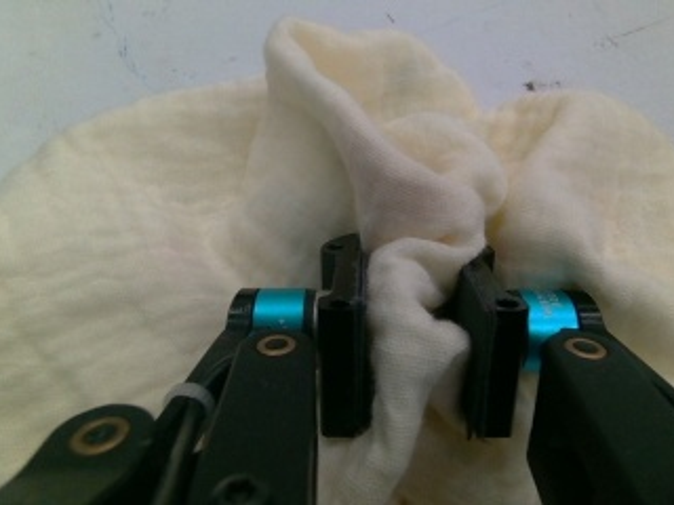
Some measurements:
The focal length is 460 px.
- What's the distance to the crumpled cloth @ (121, 264) from the camera position? [mm]
- 101 millimeters
- At what distance from the camera does the spot at (264, 331) appear? [mm]
- 77 millimeters
- Guess how far the spot at (580, 297) is from the lens. [mm]
- 83 millimeters
